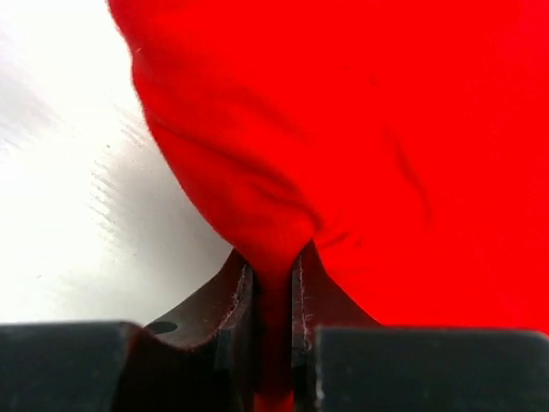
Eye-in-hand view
[request] Can you see whether the red t-shirt at (377, 93) or the surface at (293, 278) is farther from the camera?
[reply] The red t-shirt at (377, 93)
[request] Looking at this photo, what's the depth of the surface at (418, 299)?
[reply] 17.6 centimetres
[request] Depth estimate for the surface at (476, 255), please.
[reply] 17.8 centimetres
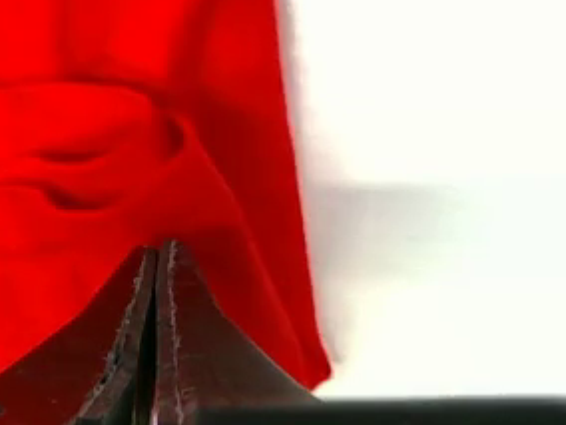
[request] Looking at this photo, what's the depth of the surface at (210, 206)?
[reply] 16.5 centimetres
[request] Depth estimate for the surface at (445, 120), please.
[reply] 16.8 centimetres
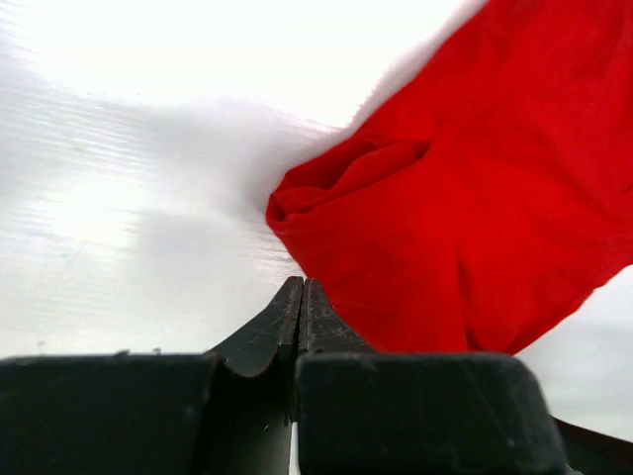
[request] Looking at this photo, what's the depth of the red t-shirt at (475, 198)?
[reply] 24.5 centimetres
[request] Depth estimate for the surface at (75, 310), please.
[reply] 20.8 centimetres
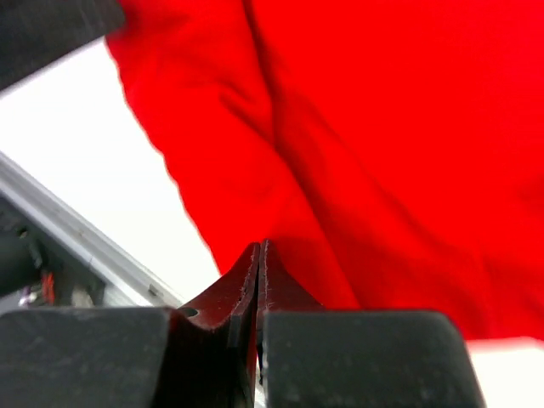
[request] Looking at this photo, what's the depth of the red cloth at (382, 153)?
[reply] 15.3 centimetres
[request] Depth estimate for the surface at (158, 155), please.
[reply] 23.3 centimetres
